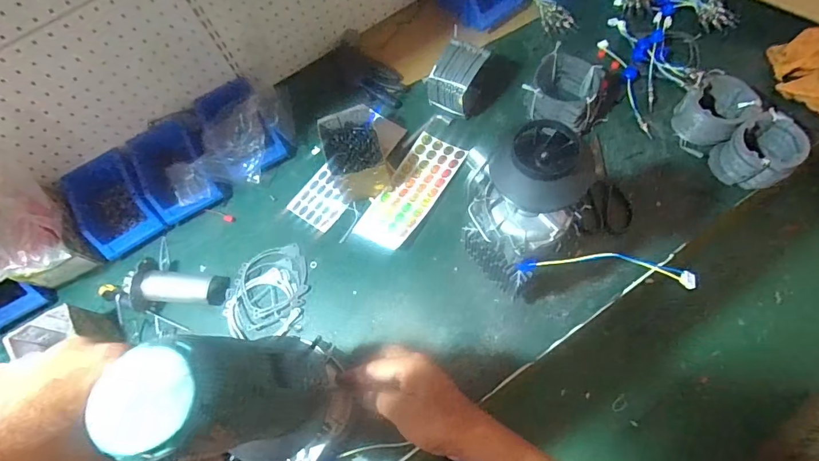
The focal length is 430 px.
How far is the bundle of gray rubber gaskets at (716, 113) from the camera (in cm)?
75.1
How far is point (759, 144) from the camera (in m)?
0.675
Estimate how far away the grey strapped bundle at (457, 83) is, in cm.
81.9
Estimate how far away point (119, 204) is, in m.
0.795
